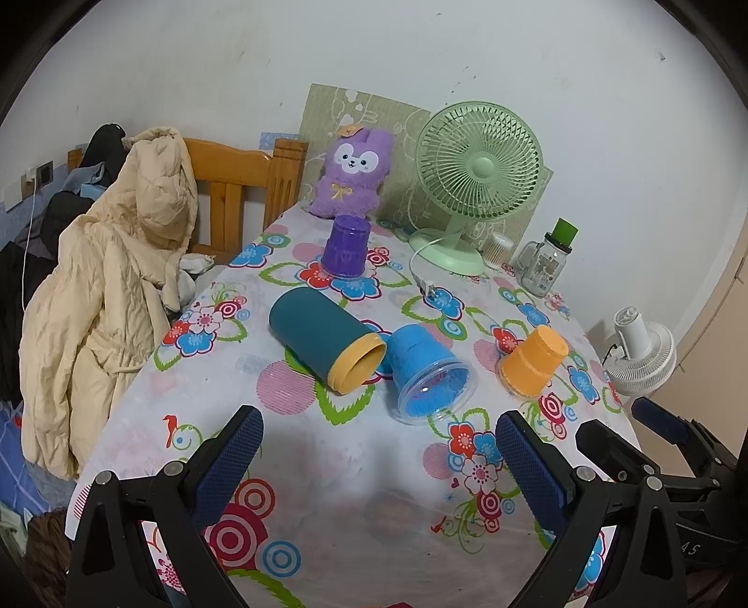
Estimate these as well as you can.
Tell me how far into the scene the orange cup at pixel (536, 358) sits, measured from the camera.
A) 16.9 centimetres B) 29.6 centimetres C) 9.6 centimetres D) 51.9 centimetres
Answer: B)
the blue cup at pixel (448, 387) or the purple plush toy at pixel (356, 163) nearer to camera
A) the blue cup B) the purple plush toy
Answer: A)
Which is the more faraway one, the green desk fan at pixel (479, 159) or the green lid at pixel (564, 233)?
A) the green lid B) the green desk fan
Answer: A)
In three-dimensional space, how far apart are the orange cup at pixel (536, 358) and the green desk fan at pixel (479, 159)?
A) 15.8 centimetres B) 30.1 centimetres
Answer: B)
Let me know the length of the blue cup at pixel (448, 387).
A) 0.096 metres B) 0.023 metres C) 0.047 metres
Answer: A)
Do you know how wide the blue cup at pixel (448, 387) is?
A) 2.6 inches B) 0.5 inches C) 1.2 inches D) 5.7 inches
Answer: A)
